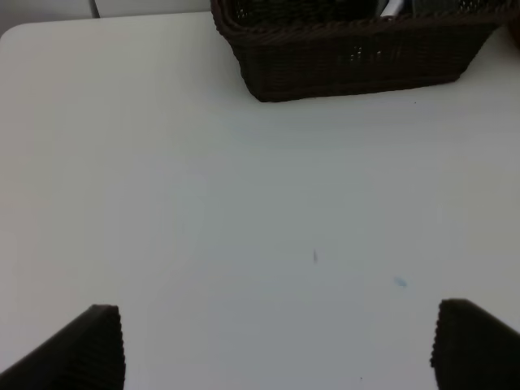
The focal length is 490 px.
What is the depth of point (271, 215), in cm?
45.0
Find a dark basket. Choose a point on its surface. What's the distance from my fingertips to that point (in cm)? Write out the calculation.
Where the fingertips would meet: pixel (278, 318), depth ≈ 12.4 cm
Dark basket: pixel (296, 49), depth ≈ 46.7 cm
Ahead = object depth - fingertip depth = 46.7 - 12.4 = 34.3 cm
Right of the fingertips ≈ 2.7 cm
Down from the fingertips ≈ -17.1 cm
Total distance = sqrt(ahead^2 + right^2 + down^2) = sqrt(34.3^2 + 2.7^2 + (-17.1)^2) = 38.4 cm
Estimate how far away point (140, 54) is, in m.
0.587
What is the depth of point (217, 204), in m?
0.457
